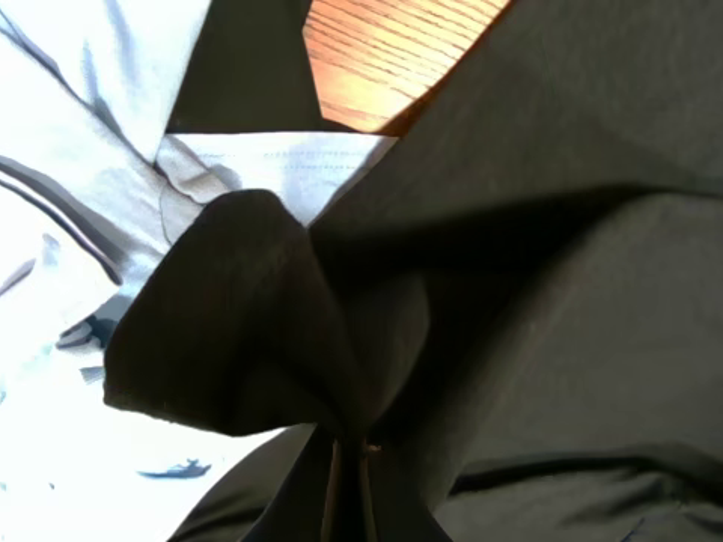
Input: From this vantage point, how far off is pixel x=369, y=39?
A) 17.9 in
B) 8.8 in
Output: B
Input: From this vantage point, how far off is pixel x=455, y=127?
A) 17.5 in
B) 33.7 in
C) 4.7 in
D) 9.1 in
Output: D
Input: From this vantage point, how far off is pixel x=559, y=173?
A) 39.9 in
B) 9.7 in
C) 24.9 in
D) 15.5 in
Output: B
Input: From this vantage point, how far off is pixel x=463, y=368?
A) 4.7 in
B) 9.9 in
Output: B
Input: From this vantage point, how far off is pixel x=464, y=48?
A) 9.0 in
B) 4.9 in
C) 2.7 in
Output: A
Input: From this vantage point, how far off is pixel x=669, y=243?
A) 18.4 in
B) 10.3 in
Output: B
